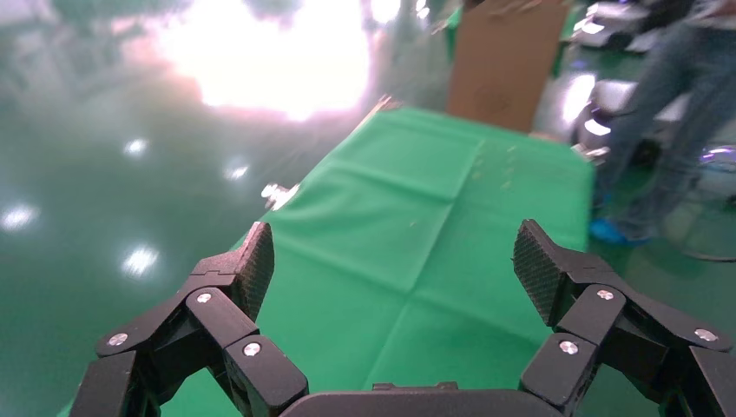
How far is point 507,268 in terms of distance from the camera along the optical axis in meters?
0.676

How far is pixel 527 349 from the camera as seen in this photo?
1.850 feet

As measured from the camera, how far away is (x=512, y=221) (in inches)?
30.17
